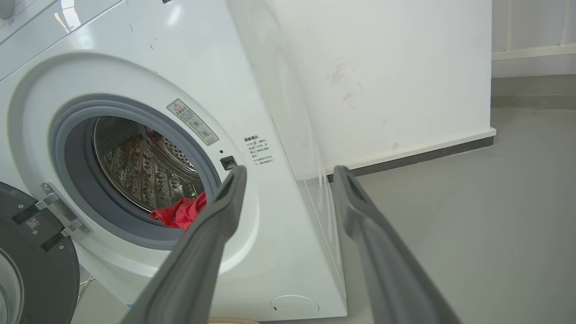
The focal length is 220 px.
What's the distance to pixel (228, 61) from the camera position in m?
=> It's 0.270 meters away.
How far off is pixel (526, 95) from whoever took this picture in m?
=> That's 1.021 meters.
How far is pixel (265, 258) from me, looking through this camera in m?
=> That's 0.441 meters.
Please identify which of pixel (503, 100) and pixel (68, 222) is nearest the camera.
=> Pixel (68, 222) is nearer the lens.
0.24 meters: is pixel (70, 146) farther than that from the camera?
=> Yes.
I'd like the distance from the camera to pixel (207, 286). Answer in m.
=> Maybe 0.067 meters.
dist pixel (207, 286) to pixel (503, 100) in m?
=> Around 1.562 meters, point to point.
